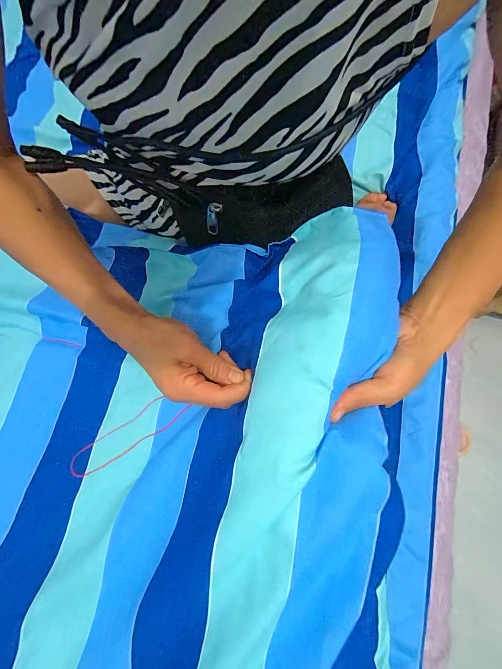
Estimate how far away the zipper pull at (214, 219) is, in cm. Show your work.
Opposite edges: (216, 202), (210, 234)
Actual size ≈ 3.3 cm
Size in pixels = sqrt((216 - 210)^2 + (234 - 202)^2) = 33 px
Focal length ≈ 310 px
Depth = focal length * actual size / size in pixels = 310 * 3.3 / 33 = 31.0 cm
